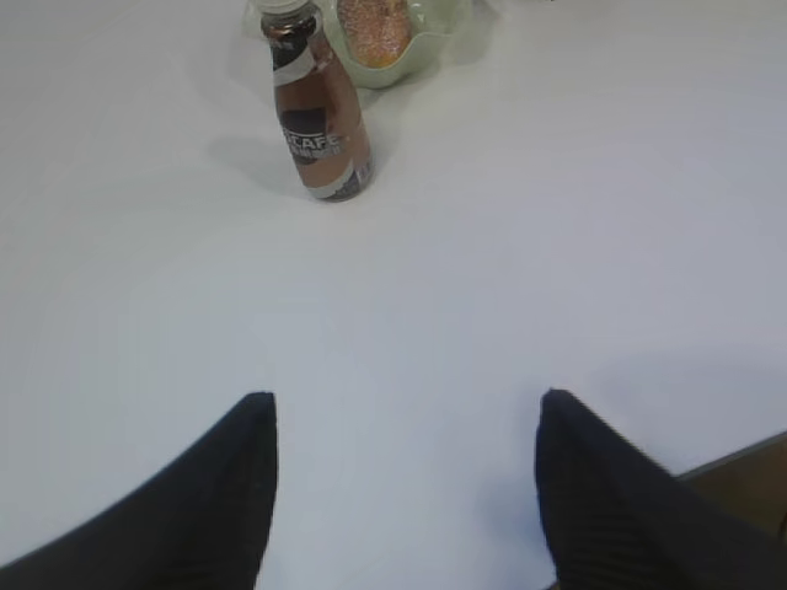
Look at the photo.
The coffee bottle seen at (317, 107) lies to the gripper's left.
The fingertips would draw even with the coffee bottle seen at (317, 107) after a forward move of 308 millimeters.
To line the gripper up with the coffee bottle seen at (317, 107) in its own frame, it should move 55 millimeters left and 33 millimeters up.
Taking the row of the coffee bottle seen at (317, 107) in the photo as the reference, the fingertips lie below it.
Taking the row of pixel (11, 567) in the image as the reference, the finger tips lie above it.
